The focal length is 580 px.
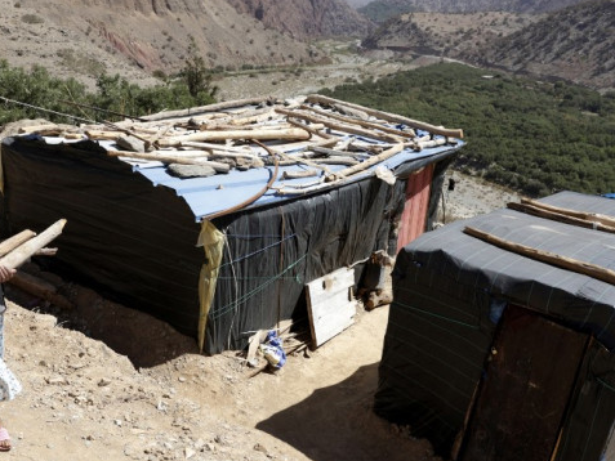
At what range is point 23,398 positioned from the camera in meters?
4.84

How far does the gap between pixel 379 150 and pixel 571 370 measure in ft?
18.4

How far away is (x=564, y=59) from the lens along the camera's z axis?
218 ft

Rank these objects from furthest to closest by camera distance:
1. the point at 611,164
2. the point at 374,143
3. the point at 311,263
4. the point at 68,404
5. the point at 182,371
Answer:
the point at 611,164 > the point at 374,143 > the point at 311,263 > the point at 182,371 > the point at 68,404

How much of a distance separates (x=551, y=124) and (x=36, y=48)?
3501 cm

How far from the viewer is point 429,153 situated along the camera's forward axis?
10302 mm

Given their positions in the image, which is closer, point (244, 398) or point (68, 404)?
point (68, 404)

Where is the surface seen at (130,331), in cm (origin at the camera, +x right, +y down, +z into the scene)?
(-222, 127, 724)

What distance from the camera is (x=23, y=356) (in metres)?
5.82

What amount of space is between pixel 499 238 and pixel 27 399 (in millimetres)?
4612

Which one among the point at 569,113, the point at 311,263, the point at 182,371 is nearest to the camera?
the point at 182,371

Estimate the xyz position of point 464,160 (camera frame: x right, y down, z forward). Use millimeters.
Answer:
(8571, -3858, 32591)

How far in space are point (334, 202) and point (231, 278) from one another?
2014mm

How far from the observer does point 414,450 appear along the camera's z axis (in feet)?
20.1

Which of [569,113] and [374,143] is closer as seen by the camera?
[374,143]

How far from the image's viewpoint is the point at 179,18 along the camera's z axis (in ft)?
214

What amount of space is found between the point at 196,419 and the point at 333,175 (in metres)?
3.91

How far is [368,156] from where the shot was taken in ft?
31.8

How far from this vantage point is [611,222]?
651 cm

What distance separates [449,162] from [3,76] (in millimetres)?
15144

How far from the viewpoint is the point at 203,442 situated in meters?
5.16

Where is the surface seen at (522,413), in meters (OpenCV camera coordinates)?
(1.94, 1.66, 5.44)

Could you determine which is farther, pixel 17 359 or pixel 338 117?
pixel 338 117
